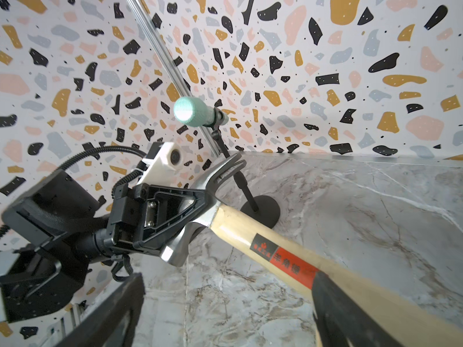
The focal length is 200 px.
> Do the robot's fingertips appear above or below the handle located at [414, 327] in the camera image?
above
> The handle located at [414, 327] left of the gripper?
no
